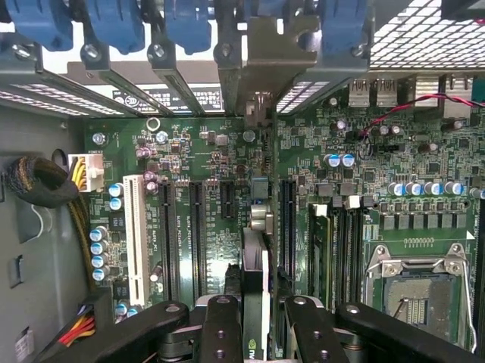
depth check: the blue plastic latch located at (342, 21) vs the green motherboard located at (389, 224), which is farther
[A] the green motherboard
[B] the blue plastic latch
[A]
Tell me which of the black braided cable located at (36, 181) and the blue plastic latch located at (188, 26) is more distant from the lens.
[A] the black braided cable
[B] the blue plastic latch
[A]
